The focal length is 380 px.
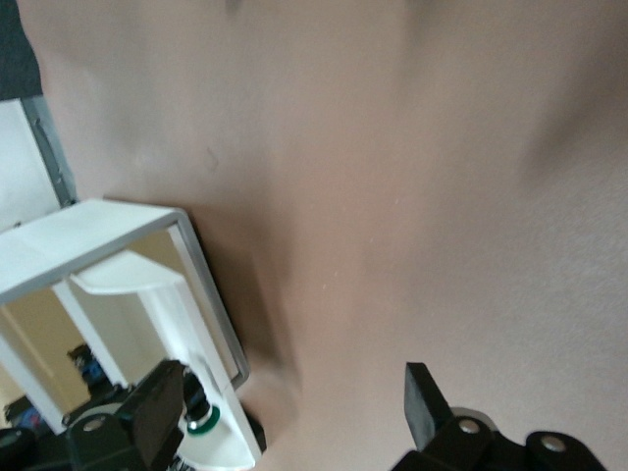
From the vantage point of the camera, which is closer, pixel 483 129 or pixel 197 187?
pixel 483 129

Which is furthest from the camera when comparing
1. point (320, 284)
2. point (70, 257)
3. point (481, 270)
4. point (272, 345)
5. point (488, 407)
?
point (272, 345)

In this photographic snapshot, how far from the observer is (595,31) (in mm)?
153

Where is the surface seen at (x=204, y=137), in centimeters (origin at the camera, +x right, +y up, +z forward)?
(-11.4, 10.3, 38.3)

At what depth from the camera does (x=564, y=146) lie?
6.93 inches

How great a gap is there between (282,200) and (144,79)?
8.91 inches

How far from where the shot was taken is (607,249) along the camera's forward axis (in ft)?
0.597

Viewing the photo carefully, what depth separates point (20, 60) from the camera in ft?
2.159

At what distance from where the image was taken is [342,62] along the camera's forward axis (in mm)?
238

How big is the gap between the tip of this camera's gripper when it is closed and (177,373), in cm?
4.9

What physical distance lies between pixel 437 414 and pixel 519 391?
0.176 m

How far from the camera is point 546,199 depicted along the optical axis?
0.191 meters

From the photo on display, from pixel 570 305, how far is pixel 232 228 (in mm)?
323

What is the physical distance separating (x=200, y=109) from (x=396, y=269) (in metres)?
0.242

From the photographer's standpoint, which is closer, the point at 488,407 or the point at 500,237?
the point at 500,237

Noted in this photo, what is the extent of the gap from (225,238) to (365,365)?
0.213m

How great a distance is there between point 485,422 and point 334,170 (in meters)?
0.207

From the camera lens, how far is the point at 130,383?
451mm

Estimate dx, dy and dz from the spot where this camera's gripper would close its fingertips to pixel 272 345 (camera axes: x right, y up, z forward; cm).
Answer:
(-4.7, -7.3, 32.0)

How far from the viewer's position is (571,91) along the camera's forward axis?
166mm

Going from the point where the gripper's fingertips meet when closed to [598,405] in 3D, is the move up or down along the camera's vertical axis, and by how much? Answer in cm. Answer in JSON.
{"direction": "down", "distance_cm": 3.4}

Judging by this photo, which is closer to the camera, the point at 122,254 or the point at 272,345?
the point at 122,254

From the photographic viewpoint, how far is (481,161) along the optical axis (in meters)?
0.206

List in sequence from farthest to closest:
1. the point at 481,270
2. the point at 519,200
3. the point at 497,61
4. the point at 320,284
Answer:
the point at 320,284
the point at 481,270
the point at 519,200
the point at 497,61

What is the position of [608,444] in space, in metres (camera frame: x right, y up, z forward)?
(0.173, -0.121, 0.225)

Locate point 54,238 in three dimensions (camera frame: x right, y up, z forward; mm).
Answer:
(-324, 1, 465)

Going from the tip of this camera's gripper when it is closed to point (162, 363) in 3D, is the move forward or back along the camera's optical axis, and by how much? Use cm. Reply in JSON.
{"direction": "back", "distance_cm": 2.0}
